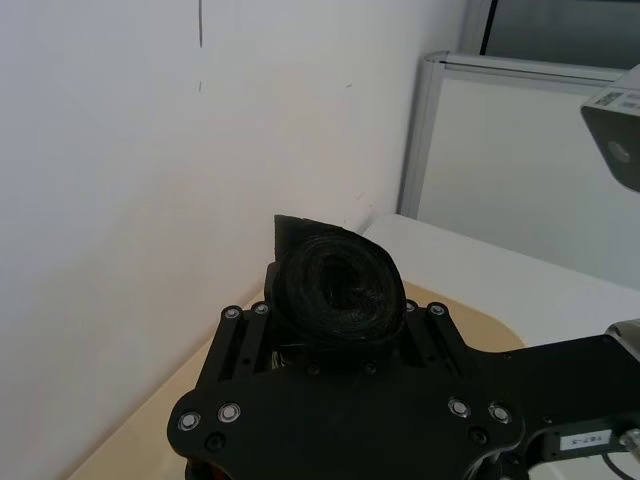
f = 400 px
How far does the point at (117, 157) lie from the point of view of this shot?
22.1 centimetres.
At what distance from the camera does the point at (179, 371) appear?
33.5 centimetres.
Taking depth into account, what's the distance between the point at (117, 157) and the point at (562, 354)?
24.7 centimetres.
